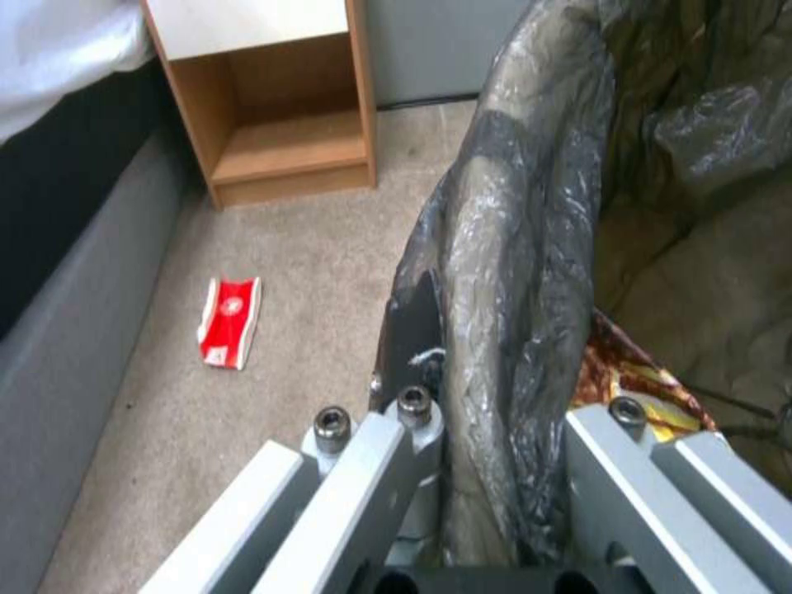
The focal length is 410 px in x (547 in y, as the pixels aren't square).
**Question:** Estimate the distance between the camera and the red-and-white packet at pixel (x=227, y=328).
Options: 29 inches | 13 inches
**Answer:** 29 inches

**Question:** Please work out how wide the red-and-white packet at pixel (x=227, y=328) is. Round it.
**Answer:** 4 inches

